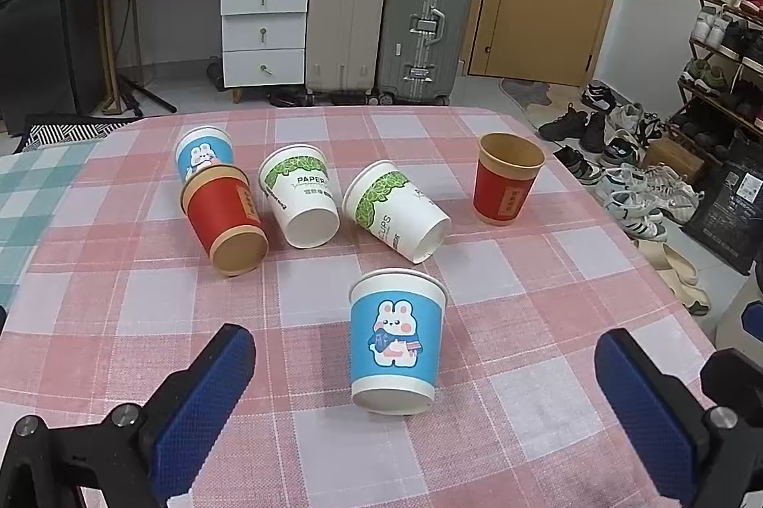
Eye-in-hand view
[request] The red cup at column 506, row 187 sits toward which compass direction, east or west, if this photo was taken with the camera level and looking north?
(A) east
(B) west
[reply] A
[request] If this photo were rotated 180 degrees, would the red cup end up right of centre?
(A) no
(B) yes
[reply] A
